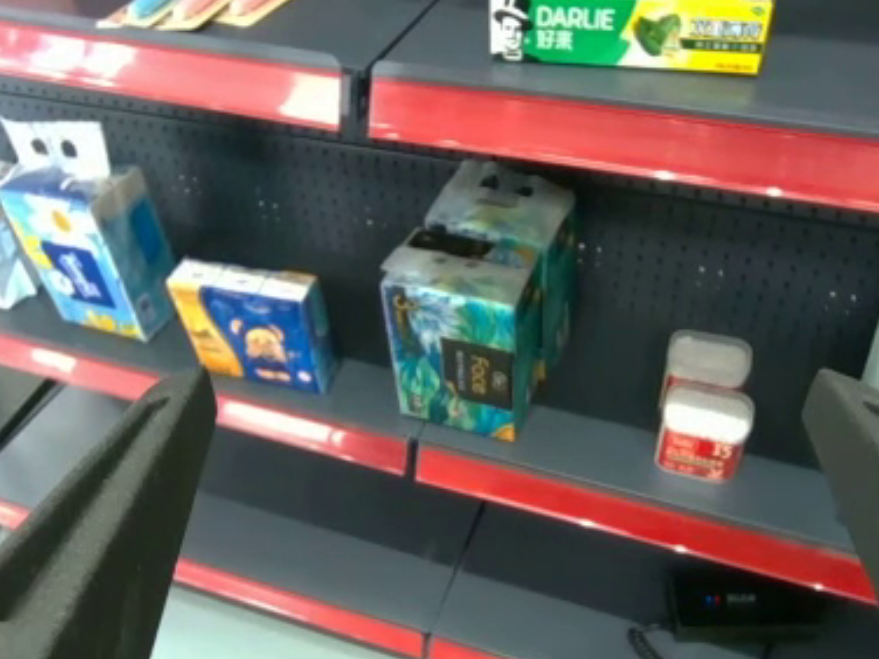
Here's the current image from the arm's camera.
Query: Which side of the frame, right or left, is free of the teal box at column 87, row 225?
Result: right
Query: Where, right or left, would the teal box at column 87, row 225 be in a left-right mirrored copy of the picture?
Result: right
